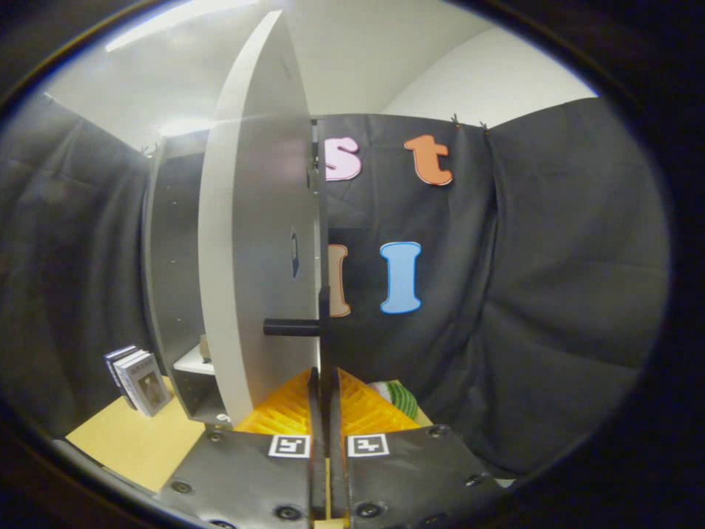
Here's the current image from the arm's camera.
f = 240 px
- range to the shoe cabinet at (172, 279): 46 cm
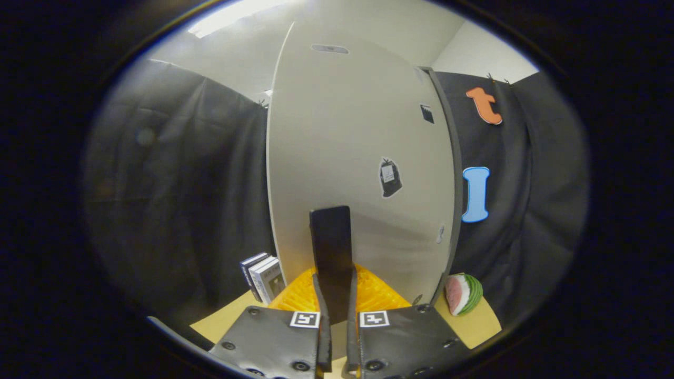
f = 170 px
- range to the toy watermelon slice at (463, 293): 44 cm
